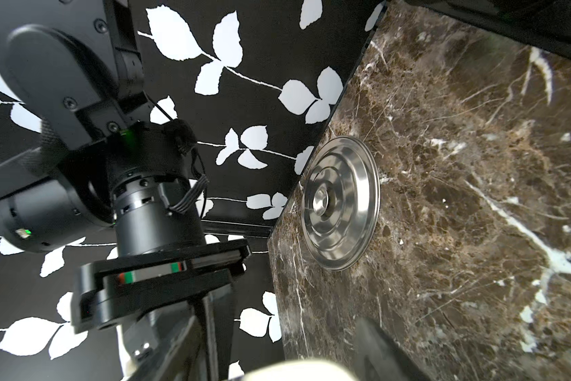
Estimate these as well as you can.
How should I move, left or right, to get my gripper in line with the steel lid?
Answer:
right
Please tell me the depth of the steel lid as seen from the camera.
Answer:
~17.4 in
